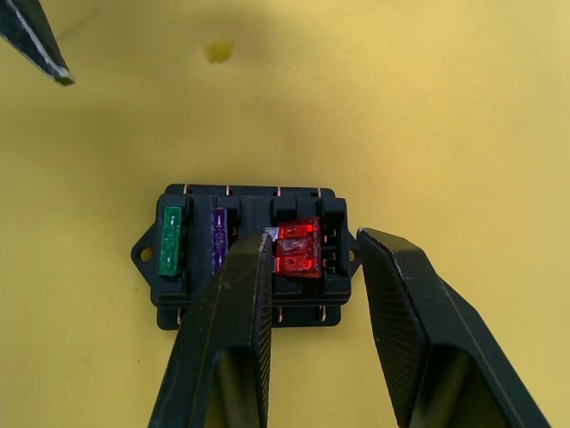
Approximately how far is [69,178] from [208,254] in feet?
0.191

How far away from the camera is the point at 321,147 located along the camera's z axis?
13.8cm

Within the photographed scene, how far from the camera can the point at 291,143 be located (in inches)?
5.38

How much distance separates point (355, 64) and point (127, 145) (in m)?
0.099

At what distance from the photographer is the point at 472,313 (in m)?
0.063

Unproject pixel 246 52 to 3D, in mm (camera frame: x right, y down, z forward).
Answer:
(-16, -65, 144)

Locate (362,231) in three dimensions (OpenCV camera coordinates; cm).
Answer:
(2.2, 0.6, 10.1)

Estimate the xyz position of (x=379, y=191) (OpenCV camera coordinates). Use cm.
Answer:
(3.7, -0.7, 13.6)

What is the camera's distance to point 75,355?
108mm

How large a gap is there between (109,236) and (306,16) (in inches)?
4.78

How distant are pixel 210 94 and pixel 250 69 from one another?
0.020 metres

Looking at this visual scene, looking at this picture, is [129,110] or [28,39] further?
[129,110]

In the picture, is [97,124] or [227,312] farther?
[97,124]

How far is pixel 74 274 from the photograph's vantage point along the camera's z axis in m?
0.114

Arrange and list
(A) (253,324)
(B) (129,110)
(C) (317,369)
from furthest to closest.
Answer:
(B) (129,110)
(C) (317,369)
(A) (253,324)

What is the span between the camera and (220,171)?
0.131 m

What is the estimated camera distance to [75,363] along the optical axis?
0.353ft

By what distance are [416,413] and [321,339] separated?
0.167 ft

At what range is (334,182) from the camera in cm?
13.5

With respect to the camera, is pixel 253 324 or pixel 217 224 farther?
pixel 217 224

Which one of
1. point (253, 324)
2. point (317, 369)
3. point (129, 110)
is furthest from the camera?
point (129, 110)

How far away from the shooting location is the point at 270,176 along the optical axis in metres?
0.133
